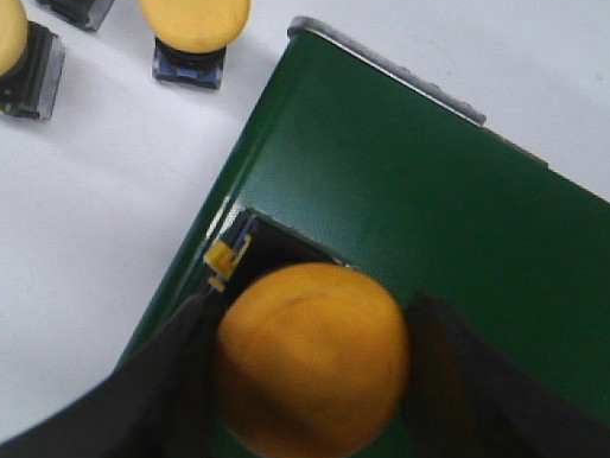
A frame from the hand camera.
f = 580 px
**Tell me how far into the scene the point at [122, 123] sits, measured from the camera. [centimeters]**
Approx. 26.5 centimeters

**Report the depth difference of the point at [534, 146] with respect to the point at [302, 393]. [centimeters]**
Approx. 19.4 centimeters

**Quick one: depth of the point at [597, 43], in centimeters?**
Approx. 31.1 centimeters

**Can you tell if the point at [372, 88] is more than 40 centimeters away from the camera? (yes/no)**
No

